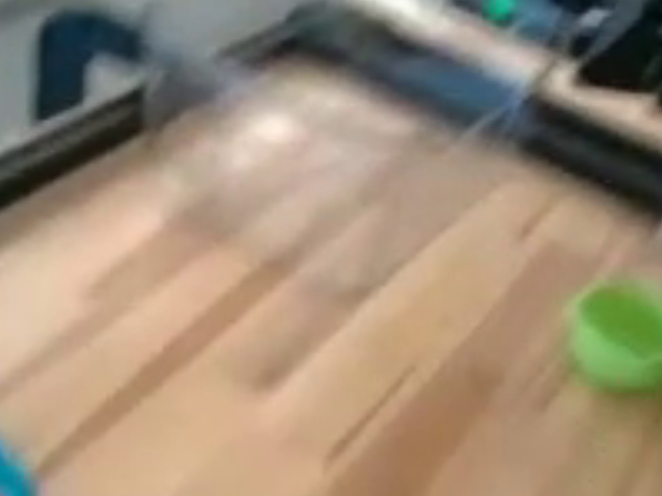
depth of the spot at [470, 41]
(in mm) Number only.
891
what depth is the spot at [38, 317] at
(in mm) Number only.
569
How far is the spot at [367, 144] from where the picture was taken in mm? Number only.
766
In the actual world, the spot at [470, 41] is how far from the spot at [414, 381] in mm? Number only.
402
What's the distance to the spot at [267, 124] from the camera position in mm? Number only.
758
I want to know how far the spot at [267, 124] is from the spot at [530, 471]. (in mm) Number only.
328
